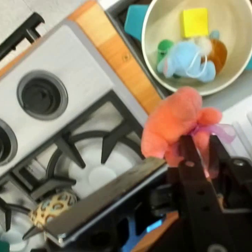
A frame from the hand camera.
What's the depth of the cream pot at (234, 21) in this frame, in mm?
Approx. 291 millimetres

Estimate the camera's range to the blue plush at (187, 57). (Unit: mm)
Approx. 260 millimetres

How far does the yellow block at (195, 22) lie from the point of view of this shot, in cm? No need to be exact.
Approx. 29 centimetres

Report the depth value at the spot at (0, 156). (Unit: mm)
Approx. 280 millimetres

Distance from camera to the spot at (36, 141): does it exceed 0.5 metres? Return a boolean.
False

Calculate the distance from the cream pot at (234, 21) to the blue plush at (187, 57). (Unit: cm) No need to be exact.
Approx. 9 centimetres

